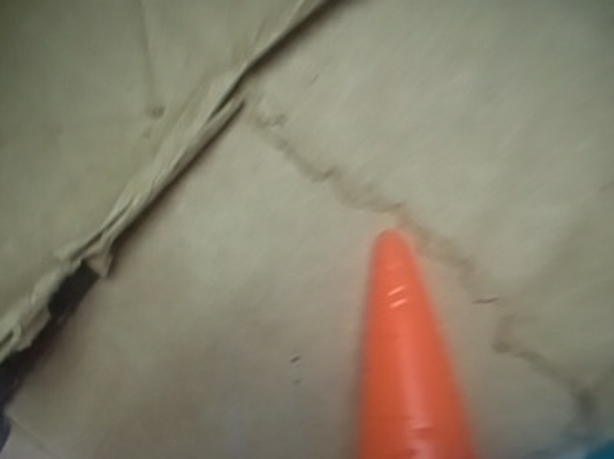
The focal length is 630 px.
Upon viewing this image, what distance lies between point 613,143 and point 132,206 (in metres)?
0.11

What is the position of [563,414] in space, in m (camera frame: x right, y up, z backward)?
(0.058, -0.041, -0.138)

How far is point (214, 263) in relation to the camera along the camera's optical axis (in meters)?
0.15

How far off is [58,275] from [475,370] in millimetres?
98

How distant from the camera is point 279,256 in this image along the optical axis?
0.15m

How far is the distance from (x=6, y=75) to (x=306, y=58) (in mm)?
73

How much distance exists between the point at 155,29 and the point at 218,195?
43 mm

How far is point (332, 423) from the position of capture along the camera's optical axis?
14.3 cm

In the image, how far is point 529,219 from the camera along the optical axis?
0.15 meters

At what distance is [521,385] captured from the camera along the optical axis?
0.14 metres

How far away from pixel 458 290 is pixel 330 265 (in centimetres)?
3.0

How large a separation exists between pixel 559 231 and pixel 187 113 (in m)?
0.09

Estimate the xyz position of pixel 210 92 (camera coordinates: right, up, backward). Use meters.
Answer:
(-0.023, 0.032, -0.150)

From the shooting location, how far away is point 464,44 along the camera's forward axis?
15.0 centimetres

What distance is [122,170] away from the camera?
14.9 centimetres

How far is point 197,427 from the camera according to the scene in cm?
14.3

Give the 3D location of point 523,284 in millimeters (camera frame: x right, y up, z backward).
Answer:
(50, -13, -145)

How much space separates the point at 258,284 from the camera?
0.483 feet
